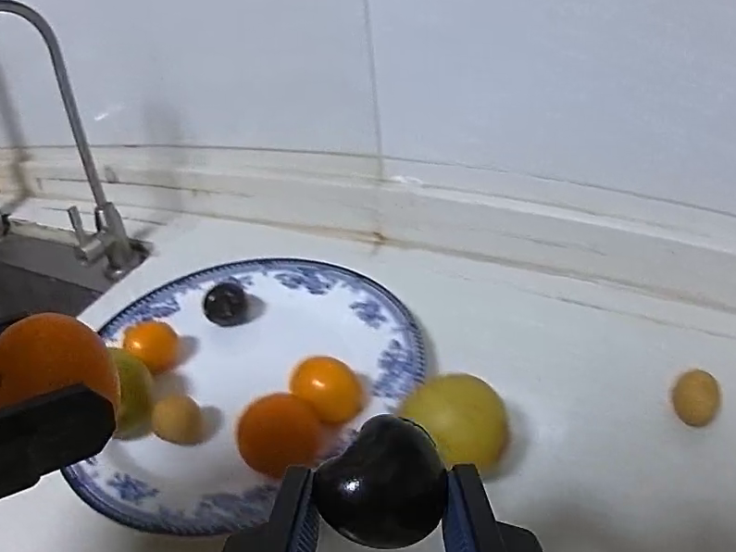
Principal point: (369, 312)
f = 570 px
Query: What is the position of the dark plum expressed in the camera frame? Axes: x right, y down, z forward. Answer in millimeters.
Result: (0, 33, 107)
